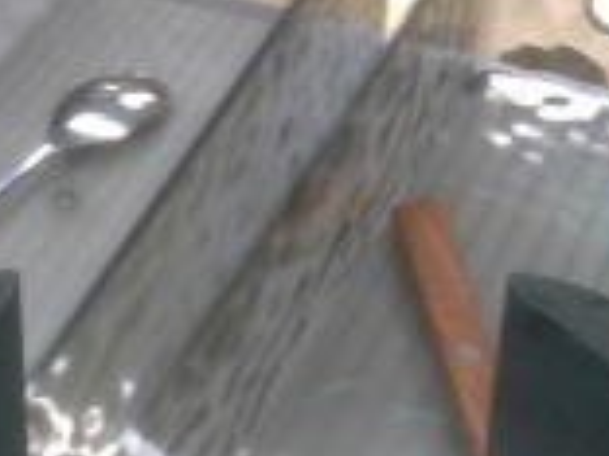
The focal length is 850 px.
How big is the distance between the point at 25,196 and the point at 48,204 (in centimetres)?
1.1

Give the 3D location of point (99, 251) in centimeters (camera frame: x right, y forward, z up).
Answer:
(-7.3, 29.6, -0.8)

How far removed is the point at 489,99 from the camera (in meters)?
0.33

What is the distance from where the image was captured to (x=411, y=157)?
29.8 centimetres

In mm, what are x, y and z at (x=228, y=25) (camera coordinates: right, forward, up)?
(-34, 365, 86)

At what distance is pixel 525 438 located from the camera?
9.6 centimetres

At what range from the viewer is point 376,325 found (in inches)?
10.77

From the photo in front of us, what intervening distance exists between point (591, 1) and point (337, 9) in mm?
85

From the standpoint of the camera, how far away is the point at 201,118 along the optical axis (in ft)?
1.09

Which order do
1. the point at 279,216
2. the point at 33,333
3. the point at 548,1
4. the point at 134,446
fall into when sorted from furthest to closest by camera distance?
the point at 548,1, the point at 33,333, the point at 279,216, the point at 134,446

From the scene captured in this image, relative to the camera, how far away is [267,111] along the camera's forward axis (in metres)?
0.26

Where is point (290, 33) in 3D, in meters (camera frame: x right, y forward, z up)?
(-0.005, 0.256, 0.057)

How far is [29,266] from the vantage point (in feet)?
0.96

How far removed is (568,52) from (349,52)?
0.08 m

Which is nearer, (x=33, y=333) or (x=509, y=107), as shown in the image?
(x=33, y=333)

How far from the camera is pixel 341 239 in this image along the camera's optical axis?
0.26 m

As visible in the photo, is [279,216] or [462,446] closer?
[279,216]

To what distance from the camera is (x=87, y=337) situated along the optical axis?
0.20 m

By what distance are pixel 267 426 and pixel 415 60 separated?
118 millimetres

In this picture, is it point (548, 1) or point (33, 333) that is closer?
point (33, 333)

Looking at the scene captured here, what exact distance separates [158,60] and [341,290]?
0.14 meters

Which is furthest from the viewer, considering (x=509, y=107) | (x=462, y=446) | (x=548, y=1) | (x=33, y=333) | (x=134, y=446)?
(x=509, y=107)

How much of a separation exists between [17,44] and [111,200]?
10.7 centimetres
